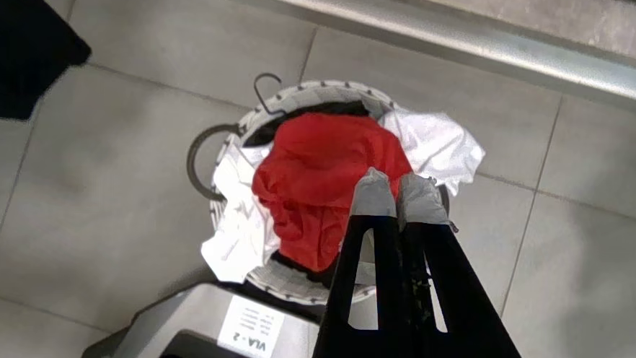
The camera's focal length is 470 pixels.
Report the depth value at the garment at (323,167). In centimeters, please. 67.5 cm
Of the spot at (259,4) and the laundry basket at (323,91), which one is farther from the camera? The spot at (259,4)
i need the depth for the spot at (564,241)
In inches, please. 40.0 in
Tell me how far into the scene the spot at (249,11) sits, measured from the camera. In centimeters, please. 114.4 cm
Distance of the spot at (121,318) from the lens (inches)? 44.1 in
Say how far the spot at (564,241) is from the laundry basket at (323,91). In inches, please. 26.2 in
